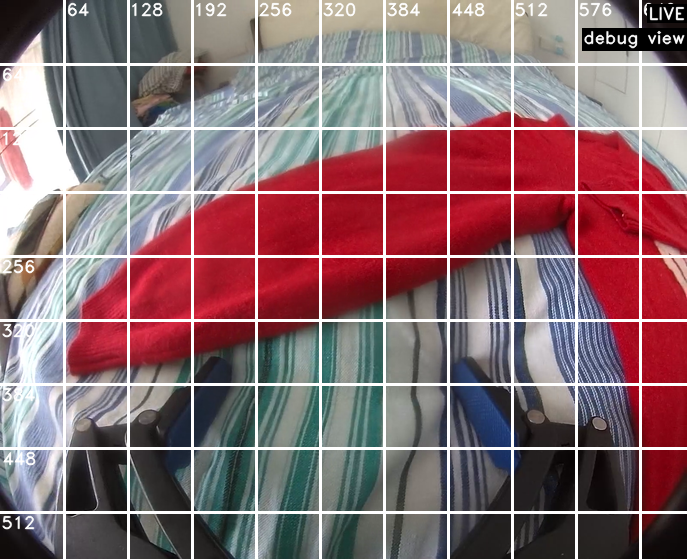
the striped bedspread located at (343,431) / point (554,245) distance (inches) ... 5
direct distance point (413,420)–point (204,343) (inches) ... 3
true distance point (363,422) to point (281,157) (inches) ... 8
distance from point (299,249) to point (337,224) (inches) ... 1
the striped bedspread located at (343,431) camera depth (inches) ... 3
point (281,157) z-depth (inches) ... 8
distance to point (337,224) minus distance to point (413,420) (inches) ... 2
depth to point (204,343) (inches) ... 4
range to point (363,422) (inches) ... 3
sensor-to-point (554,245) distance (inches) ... 4
